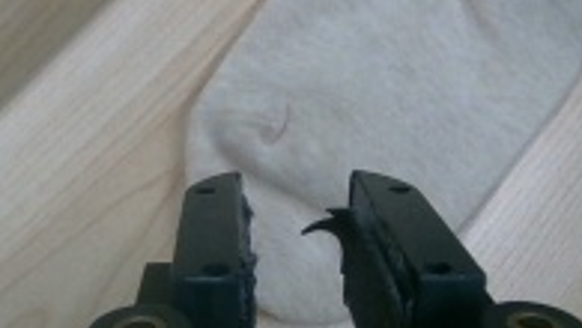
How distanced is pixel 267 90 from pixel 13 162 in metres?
0.069

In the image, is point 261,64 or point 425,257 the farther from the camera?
point 261,64

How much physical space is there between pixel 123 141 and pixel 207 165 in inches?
0.89

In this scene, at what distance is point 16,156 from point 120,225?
0.031 metres

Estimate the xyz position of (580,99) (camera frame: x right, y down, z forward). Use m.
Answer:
(0.086, -0.018, 0.201)

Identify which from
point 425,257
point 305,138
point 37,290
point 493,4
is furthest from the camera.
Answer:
point 493,4

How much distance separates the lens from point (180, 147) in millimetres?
171

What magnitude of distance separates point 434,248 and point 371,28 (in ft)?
0.386

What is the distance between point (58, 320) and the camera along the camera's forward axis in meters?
0.155

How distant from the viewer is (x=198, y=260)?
0.259 feet

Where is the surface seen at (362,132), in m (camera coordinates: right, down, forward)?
(0.019, -0.008, 0.183)

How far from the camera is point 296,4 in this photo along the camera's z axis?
186 millimetres

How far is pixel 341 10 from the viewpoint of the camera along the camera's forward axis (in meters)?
0.189

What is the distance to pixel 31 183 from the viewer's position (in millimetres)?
160

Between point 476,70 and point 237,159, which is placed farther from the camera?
point 476,70

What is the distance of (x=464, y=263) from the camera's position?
0.080m

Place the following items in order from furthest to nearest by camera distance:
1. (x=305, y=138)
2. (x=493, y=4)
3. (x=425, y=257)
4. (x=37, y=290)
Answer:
(x=493, y=4) → (x=305, y=138) → (x=37, y=290) → (x=425, y=257)

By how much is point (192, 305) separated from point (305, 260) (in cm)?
9.9

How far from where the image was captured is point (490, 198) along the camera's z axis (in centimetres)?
18.8

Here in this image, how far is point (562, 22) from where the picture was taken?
0.672ft

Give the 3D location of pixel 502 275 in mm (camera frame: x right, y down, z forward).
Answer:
(60, 32, 184)

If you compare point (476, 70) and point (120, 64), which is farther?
point (476, 70)
